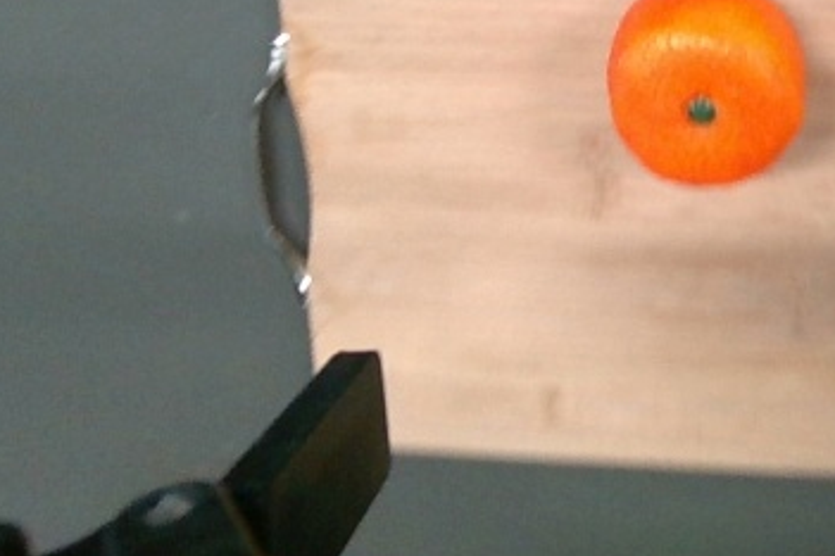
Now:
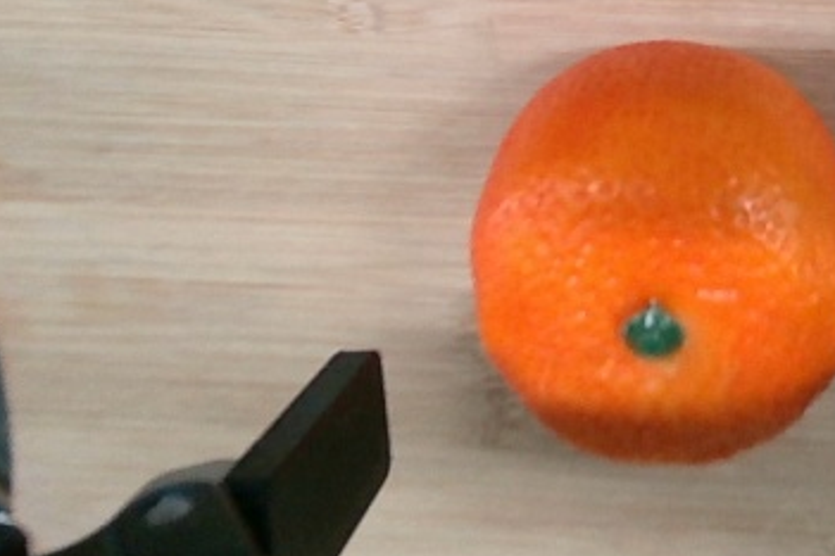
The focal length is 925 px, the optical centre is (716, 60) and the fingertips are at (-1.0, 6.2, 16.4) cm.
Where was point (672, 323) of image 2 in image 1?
[711, 107]
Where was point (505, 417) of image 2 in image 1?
[605, 200]
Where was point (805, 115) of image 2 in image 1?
[777, 12]
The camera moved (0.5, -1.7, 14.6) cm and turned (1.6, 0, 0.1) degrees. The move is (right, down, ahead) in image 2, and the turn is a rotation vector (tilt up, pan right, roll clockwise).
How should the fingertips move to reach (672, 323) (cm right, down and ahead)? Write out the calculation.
Same point in image 1: (711, 107)
Lens distortion: small
Corrected for the turn = (711, 107) rotated by (-1.6, 0, -0.1) degrees = (711, 133)
Disparity in y = 133 − 323 = -190 px
Pixels from centre = 133 − 60 = 73 px
Depth = (focal length × move down − pixels from centre × move ahead) ÷ disparity = (925 × (-1.7) − 73 × 14.6) ÷ (-190) = (-1572.5 − 1065.8) ÷ (-190) = -2638.3 ÷ (-190) = 13.9 cm
Right of the camera = (x − centre x) × depth ÷ focal length = (672 − 716) × 13.9 ÷ 925 = -0.7 cm
Down from the camera = (y − centre y) × depth ÷ focal length = (323 − 60) × 13.9 ÷ 925 = 4.0 cm
Offset = (right, down, depth) − fingertips = (-0.7, 4.0, 13.9) − (-1.0, 6.2, 16.4) = (0.3, -2.2, -2.5) cm
If I closed now, would that point be between the fingertips? no
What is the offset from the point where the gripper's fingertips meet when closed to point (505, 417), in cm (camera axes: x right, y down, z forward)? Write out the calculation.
Same point in image 1: (605, 200)
Lens distortion: small
Corrected for the turn = (605, 200) rotated by (-1.6, 0, -0.1) degrees = (605, 227)
Disparity in y = 227 − 417 = -190 px
Pixels from centre = 227 − 60 = 167 px
Depth = (focal length × move down − pixels from centre × move ahead) ÷ disparity = (925 × (-1.7) − 167 × 14.6) ÷ (-190) = (-1572.5 − 2438.2) ÷ (-190) = -4010.7 ÷ (-190) = 21.1 cm
Right of the camera = (x − centre x) × depth ÷ focal length = (505 − 716) × 21.1 ÷ 925 = -4.8 cm
Down from the camera = (y − centre y) × depth ÷ focal length = (417 − 60) × 21.1 ÷ 925 = 8.1 cm
Offset = (right, down, depth) − fingertips = (-4.8, 8.1, 21.1) − (-1.0, 6.2, 16.4) = (-3.8, 1.9, 4.7) cm
If I closed now, would that point be between the fingertips? no
